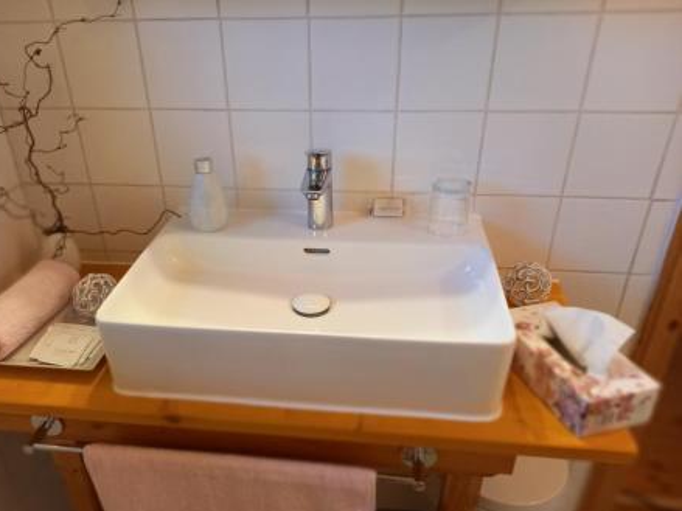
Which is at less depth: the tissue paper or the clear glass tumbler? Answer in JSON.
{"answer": "tissue paper"}

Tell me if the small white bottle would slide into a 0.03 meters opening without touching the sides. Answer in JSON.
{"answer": false}

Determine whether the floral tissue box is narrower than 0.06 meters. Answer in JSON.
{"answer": false}

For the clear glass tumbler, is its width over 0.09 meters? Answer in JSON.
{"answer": false}

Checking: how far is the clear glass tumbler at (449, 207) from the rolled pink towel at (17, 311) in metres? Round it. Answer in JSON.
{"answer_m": 0.8}

